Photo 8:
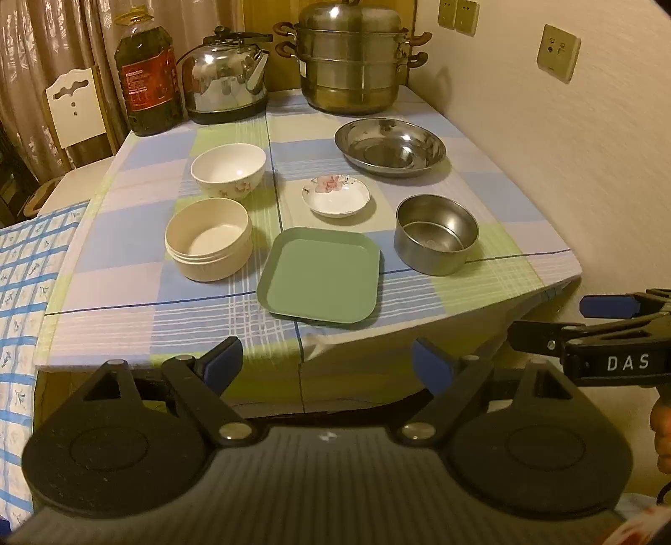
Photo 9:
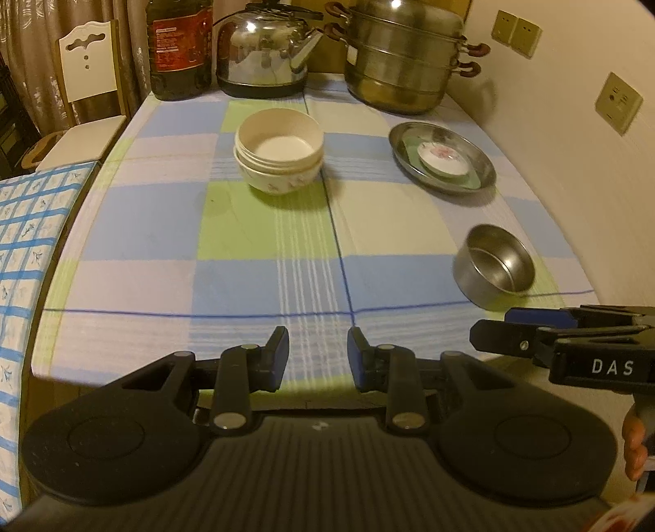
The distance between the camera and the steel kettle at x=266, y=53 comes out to 547 mm.
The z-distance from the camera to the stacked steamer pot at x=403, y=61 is 531 mm.
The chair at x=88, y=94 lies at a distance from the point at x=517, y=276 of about 1812 mm.
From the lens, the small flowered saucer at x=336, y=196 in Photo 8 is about 498 mm away.
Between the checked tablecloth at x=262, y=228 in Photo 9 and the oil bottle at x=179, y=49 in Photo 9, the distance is 480 mm.
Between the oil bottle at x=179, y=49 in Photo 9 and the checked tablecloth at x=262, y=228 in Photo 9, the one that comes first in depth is the checked tablecloth.
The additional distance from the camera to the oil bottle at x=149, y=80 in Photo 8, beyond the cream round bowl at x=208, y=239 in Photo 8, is 129 mm.
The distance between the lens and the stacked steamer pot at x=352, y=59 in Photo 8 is 593 mm.
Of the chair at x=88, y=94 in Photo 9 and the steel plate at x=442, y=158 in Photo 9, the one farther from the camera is the chair.
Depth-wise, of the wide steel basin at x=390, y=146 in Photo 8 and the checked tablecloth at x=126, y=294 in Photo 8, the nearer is the checked tablecloth.
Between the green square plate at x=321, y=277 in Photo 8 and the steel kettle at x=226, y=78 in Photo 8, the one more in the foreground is the green square plate.
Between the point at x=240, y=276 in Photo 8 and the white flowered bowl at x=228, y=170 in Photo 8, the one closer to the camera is the point at x=240, y=276 in Photo 8.
